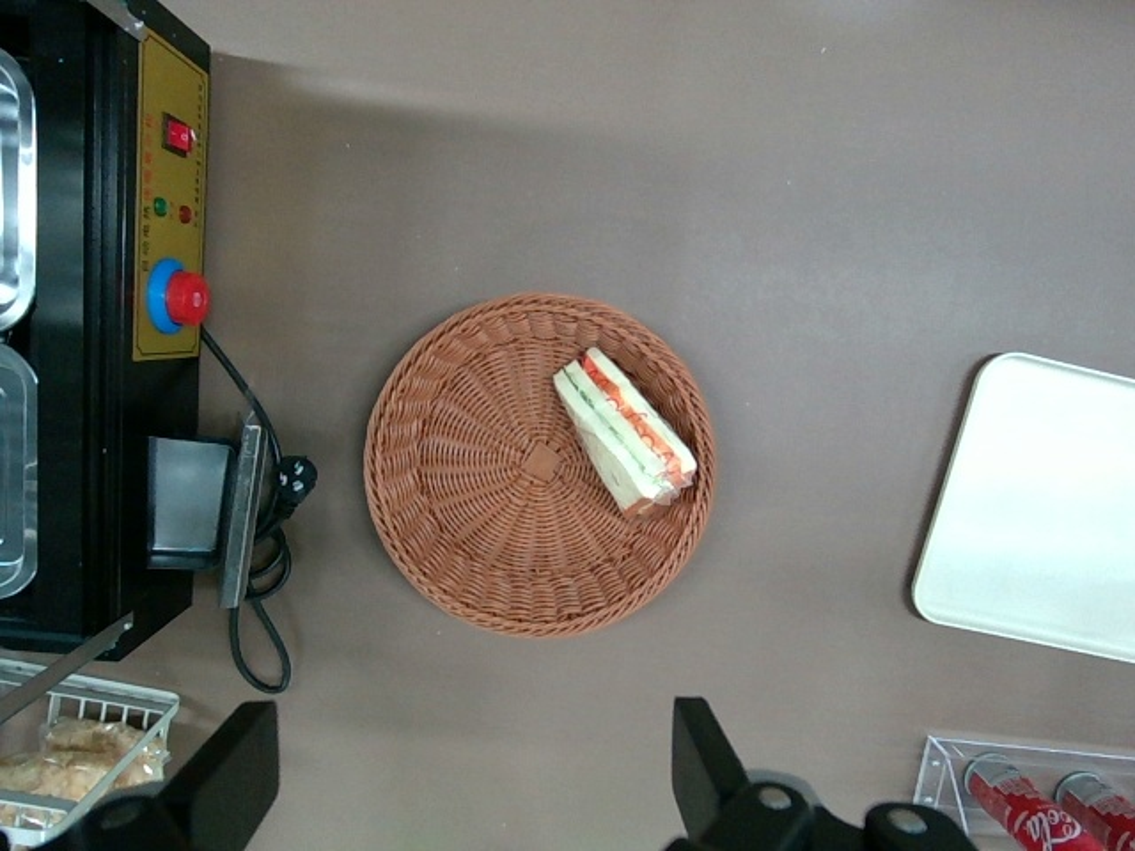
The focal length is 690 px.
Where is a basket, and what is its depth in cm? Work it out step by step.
Pixel: (470, 468)
Edge pixels: (364, 465), (715, 465)
Apparent size = 715 - 364 = 351 px
True size ≈ 29.2 cm
Depth = focal length × true size / apparent size = 690 × 29.2 / 351 = 57.4 cm
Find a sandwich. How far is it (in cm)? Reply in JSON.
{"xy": [625, 431], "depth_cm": 52.5}
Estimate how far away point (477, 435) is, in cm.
60.2
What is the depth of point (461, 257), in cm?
59.9
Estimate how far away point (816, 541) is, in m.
0.64
